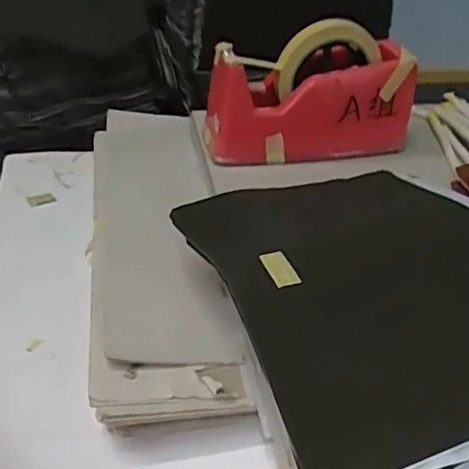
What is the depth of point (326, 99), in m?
0.506
